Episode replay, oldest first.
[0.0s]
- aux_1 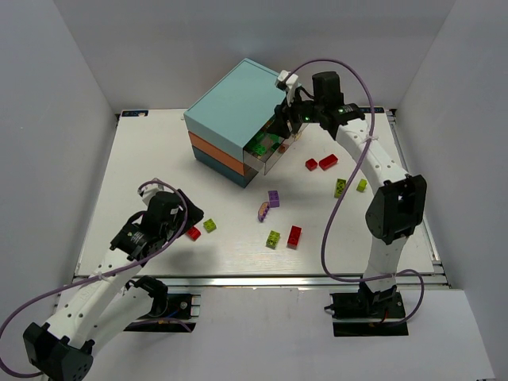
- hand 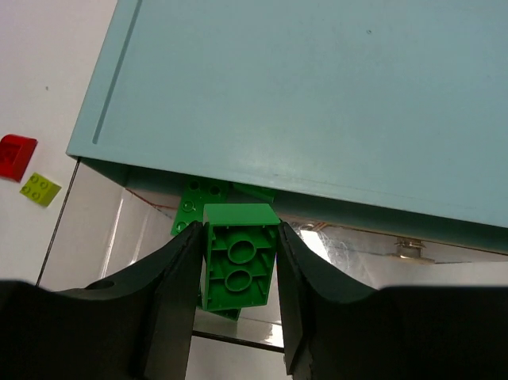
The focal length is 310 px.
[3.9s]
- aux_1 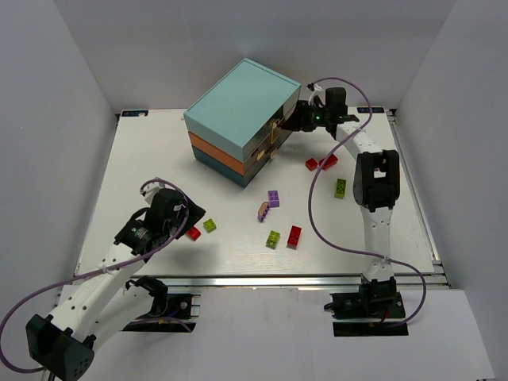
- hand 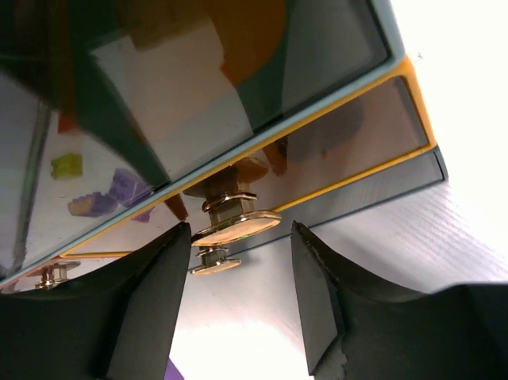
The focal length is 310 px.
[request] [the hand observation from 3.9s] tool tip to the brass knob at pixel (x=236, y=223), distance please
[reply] approximately 0.027 m
